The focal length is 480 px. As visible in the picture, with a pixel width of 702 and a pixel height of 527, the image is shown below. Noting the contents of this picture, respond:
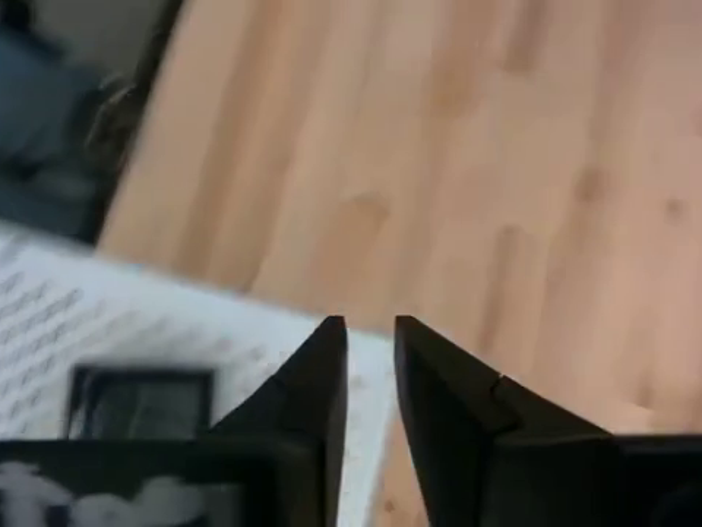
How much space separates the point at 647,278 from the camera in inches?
14.53

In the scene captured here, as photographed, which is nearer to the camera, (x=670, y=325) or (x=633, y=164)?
(x=670, y=325)

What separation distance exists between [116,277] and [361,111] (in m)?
0.256

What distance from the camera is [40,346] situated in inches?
8.77

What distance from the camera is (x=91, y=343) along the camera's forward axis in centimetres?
22.2

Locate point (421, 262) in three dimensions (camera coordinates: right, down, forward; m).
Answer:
(0.056, -0.001, 0.379)

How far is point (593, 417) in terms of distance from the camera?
1.155ft

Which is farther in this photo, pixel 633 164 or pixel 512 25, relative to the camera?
pixel 512 25

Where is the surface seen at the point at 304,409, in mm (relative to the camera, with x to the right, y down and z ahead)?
(-6, 20, 64)

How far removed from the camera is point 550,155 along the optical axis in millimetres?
391

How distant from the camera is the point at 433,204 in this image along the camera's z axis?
387mm

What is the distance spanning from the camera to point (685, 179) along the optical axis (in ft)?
1.253

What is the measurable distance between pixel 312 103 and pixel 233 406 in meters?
0.282

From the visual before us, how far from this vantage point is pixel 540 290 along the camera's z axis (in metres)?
0.371

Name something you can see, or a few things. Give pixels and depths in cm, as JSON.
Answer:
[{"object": "small square dish", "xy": [141, 400], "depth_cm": 20.5}]

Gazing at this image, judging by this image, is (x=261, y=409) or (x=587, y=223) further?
(x=587, y=223)

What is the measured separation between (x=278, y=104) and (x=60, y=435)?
30.1 cm

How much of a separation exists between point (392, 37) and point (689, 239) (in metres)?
0.293
